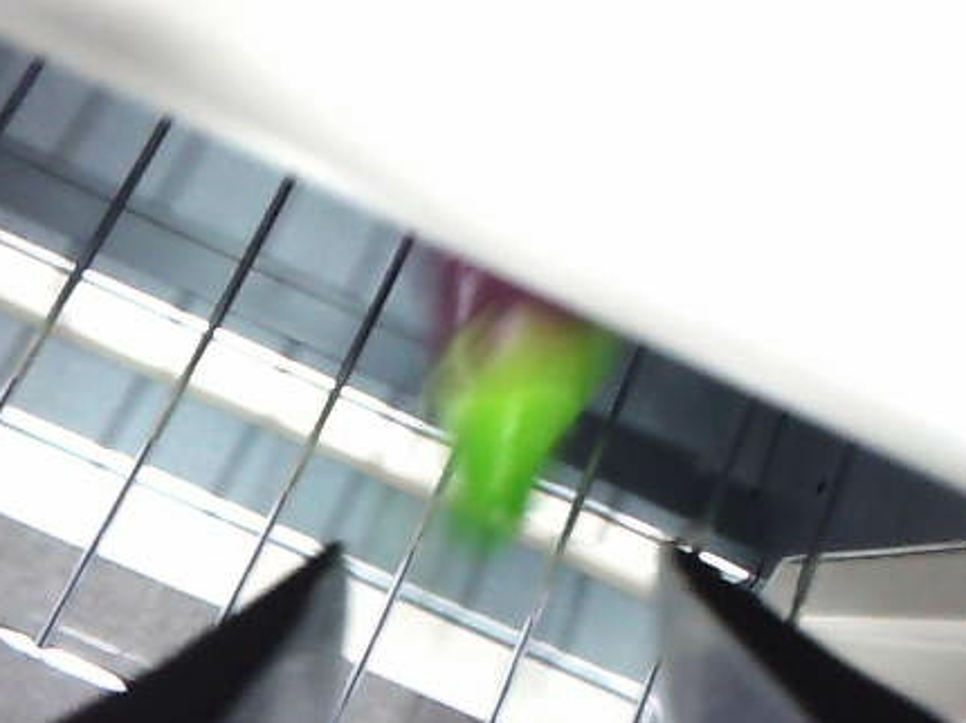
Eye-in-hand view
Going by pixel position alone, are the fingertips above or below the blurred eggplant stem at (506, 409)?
below

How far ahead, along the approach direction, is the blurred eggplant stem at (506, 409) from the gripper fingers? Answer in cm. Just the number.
4.2

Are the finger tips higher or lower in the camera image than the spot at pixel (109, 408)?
lower

